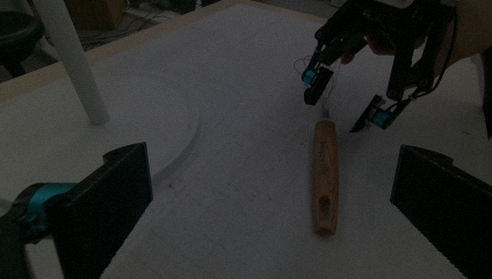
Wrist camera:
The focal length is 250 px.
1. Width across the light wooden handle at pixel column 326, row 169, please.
About 23mm.
